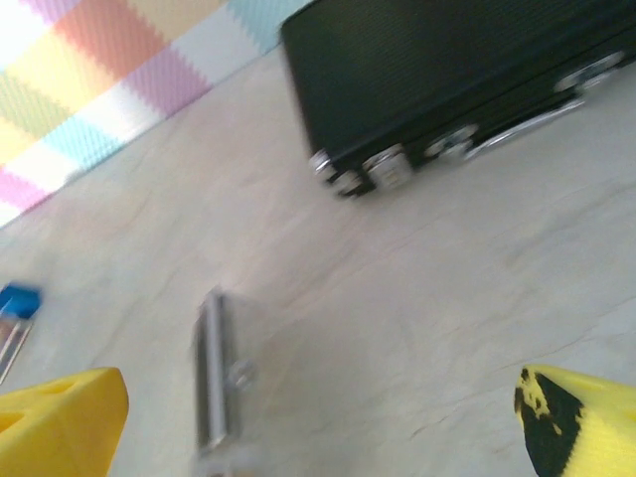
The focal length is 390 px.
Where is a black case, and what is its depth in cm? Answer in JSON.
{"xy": [407, 83], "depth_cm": 28.6}
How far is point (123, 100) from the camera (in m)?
0.53
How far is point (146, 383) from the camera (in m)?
0.39
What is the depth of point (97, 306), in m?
0.48
